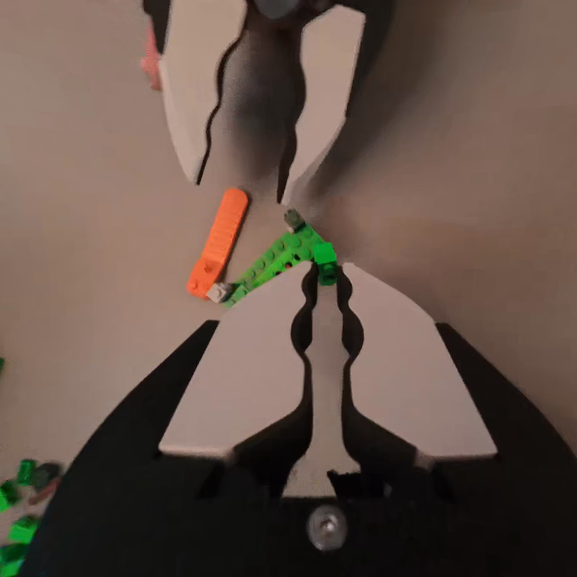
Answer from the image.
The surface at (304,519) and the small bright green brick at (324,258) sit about ten centimetres from each other.
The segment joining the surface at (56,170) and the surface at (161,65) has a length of thirteen centimetres.
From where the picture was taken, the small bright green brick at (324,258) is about thirteen centimetres away.
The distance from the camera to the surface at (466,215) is twenty-one centimetres.
